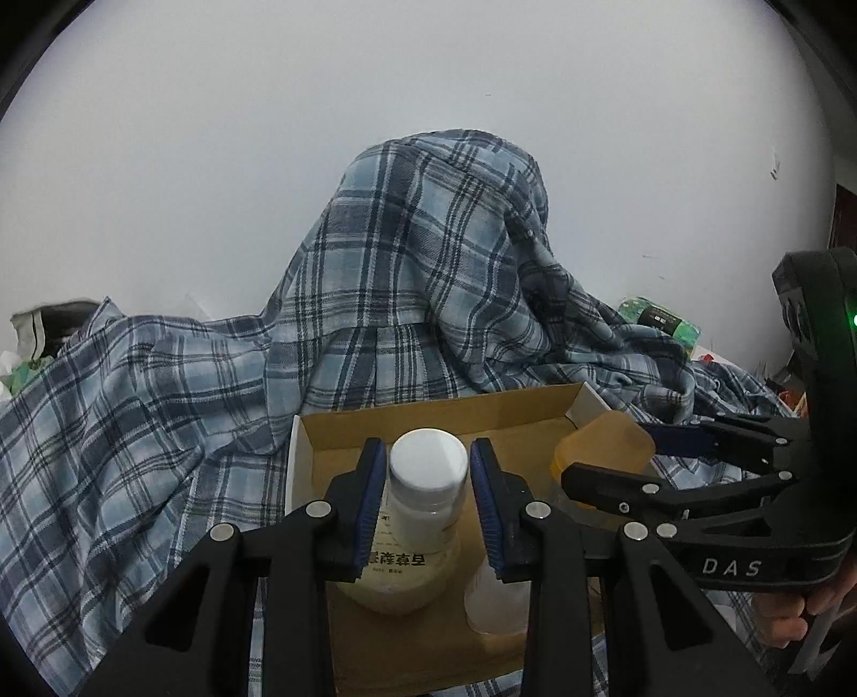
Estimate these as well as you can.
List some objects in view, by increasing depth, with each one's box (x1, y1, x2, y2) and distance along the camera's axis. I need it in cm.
1. white plastic container: [387, 428, 468, 554], 11.4 cm
2. white plastic container: [337, 488, 460, 616], 12.6 cm
3. green plastic bottle: [618, 297, 701, 355], 41.4 cm

